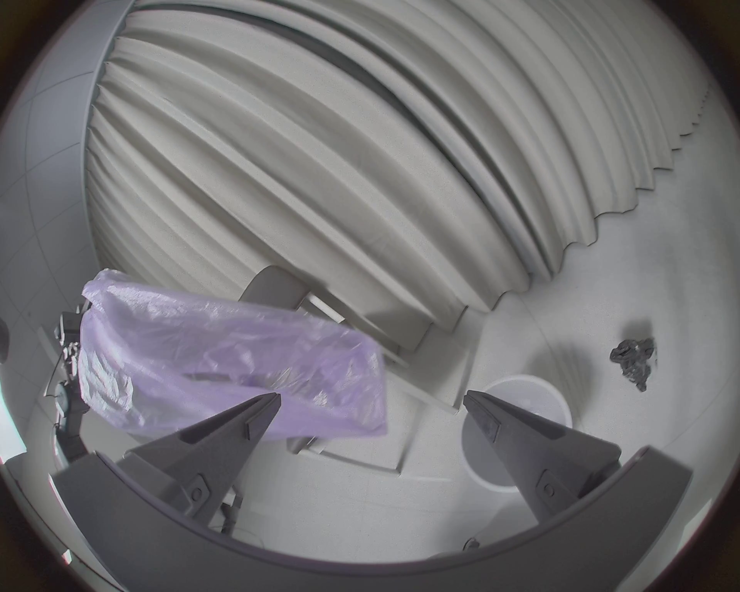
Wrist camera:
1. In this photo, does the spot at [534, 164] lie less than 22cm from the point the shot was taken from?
no
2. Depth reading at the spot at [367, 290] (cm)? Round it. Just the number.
86
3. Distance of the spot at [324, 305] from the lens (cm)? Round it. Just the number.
79
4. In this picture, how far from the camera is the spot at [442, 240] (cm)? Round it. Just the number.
63
